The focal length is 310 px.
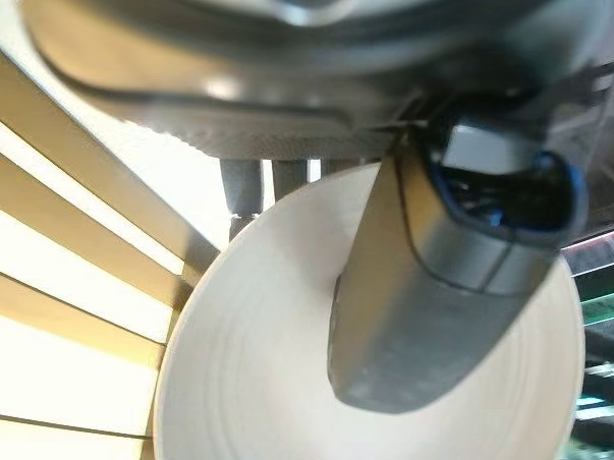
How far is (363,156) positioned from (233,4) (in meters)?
0.045

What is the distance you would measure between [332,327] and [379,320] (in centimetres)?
1.9

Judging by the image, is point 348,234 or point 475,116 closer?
point 475,116

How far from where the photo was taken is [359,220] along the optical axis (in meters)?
0.067

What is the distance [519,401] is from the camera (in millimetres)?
140

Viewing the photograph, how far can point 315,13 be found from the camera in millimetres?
73

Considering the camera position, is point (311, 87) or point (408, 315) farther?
point (408, 315)

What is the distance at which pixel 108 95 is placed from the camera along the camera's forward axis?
5.2 cm

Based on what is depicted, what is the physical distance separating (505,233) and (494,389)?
0.124 meters

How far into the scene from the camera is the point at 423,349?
83 millimetres

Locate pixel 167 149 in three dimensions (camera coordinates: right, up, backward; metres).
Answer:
(-0.053, 0.031, -0.125)

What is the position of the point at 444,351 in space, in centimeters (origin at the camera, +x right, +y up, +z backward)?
(3.7, -3.3, -8.2)

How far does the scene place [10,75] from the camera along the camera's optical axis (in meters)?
0.088

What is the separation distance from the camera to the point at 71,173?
0.078 meters

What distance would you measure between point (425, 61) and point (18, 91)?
106mm

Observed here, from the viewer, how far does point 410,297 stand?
0.266 ft
